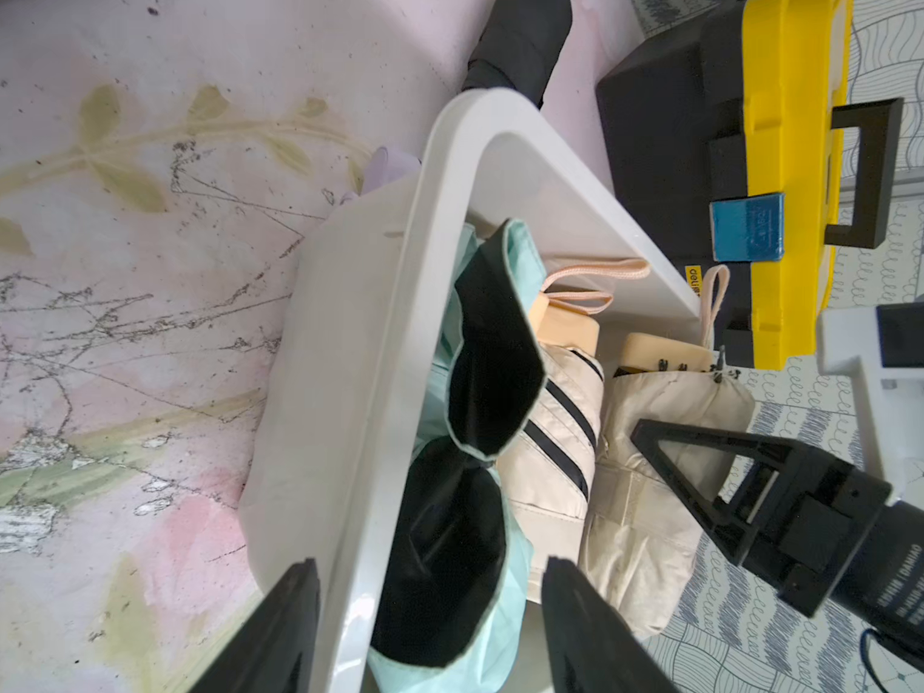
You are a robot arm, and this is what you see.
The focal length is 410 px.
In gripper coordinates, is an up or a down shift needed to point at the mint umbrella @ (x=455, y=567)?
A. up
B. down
B
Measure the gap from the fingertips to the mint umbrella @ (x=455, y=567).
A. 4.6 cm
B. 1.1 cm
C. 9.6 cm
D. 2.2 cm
A
